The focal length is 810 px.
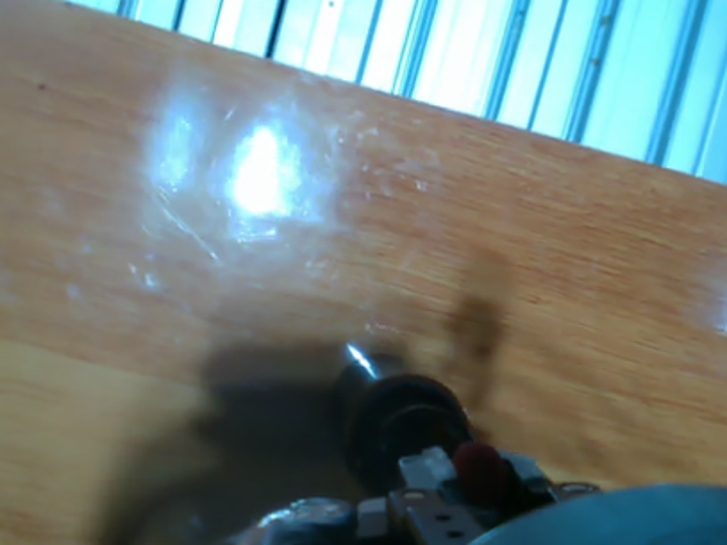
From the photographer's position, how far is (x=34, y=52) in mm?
379

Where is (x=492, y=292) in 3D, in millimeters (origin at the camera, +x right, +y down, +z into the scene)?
(65, 10, 415)

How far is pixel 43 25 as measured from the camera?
38.0 centimetres

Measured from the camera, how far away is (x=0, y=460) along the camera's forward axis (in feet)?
1.256

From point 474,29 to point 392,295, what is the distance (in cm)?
14.0

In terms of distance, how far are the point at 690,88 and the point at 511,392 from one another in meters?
0.182

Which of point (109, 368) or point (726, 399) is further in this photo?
point (726, 399)

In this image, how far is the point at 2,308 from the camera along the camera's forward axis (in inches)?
14.99

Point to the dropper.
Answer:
(476, 461)

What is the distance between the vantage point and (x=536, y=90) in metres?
0.419

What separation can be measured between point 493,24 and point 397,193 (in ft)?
0.323

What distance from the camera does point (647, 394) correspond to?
42.9cm

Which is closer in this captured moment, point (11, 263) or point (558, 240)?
point (11, 263)

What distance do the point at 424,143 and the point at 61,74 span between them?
17.8cm

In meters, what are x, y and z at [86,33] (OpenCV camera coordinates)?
(-0.131, -0.114, 0.383)

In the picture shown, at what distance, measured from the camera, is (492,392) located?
0.417 meters

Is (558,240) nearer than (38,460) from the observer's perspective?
No

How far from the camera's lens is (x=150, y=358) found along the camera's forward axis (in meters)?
0.392
